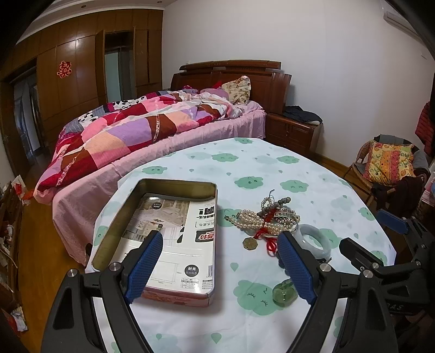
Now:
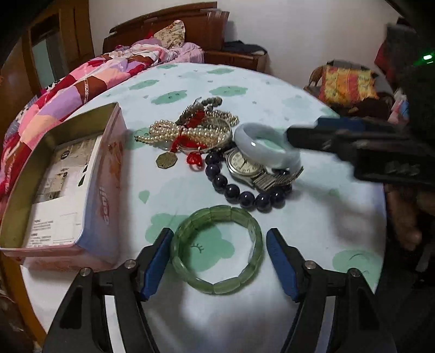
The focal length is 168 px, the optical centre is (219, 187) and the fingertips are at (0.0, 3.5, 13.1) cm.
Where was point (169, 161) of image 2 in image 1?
[252, 245]
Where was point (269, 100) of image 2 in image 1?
[322, 199]
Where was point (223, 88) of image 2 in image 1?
[290, 182]
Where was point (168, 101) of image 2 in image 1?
[248, 186]
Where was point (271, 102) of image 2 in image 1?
[324, 201]
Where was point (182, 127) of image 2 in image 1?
[264, 221]
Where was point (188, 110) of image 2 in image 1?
[268, 207]
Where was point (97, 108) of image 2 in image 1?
[198, 183]
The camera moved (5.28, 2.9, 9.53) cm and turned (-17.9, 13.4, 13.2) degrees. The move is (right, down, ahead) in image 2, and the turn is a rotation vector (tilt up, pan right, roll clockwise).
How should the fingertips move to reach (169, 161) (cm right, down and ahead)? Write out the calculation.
In image 1: (252, 245)
Lens distortion: too large to triangulate
Estimated depth ≈ 16.7 cm
Right of the camera ≈ -5.2 cm
Down from the camera ≈ -2.7 cm
Offset = (right, down, depth) - fingertips = (-5.2, -2.7, 16.7) - (0.0, 3.5, 13.1) = (-5.2, -6.2, 3.6) cm
Would the fingertips close on that exact spot? no
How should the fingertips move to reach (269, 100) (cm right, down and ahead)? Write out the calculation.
In image 1: (322, 199)
Lens distortion: too large to triangulate
Estimated depth ≈ 25.1 cm
Right of the camera ≈ 8.5 cm
Down from the camera ≈ -15.0 cm
Offset = (right, down, depth) - fingertips = (8.5, -15.0, 25.1) - (0.0, 3.5, 13.1) = (8.5, -18.5, 12.0) cm
Would the fingertips close on that exact spot? no
